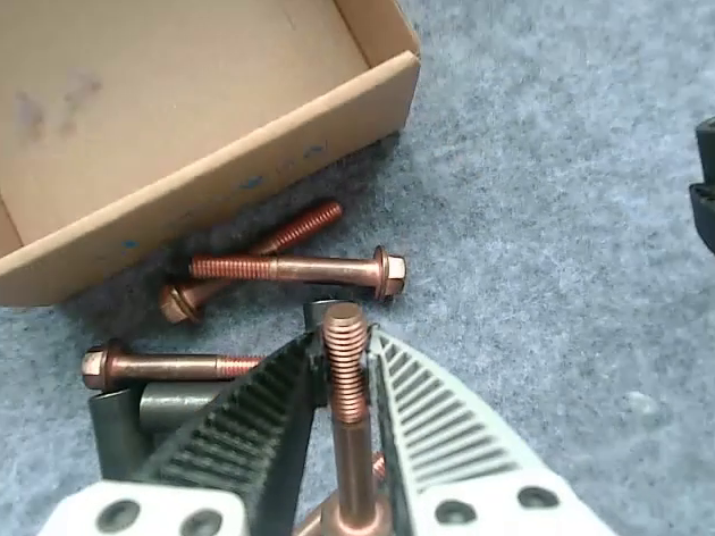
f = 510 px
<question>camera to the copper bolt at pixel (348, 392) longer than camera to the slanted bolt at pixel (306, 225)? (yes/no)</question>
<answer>No.</answer>
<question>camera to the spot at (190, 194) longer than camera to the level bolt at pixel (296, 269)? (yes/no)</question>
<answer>No.</answer>
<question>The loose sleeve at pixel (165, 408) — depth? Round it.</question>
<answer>18 cm.</answer>
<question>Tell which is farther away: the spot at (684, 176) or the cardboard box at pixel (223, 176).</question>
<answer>The spot at (684, 176).</answer>
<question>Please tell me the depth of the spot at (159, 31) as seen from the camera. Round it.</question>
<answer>20 cm.</answer>
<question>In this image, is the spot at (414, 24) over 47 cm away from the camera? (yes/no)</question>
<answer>No.</answer>
